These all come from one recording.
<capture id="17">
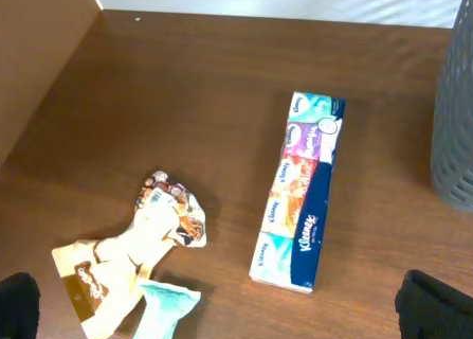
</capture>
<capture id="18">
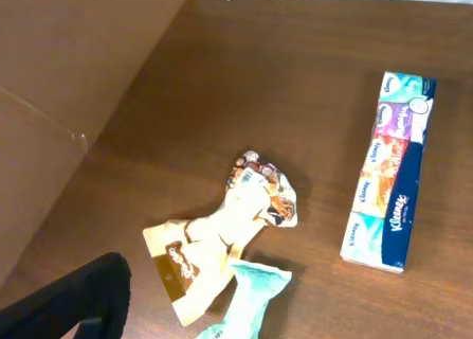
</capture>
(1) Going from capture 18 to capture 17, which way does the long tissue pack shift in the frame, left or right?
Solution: left
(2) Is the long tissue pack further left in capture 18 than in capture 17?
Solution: no
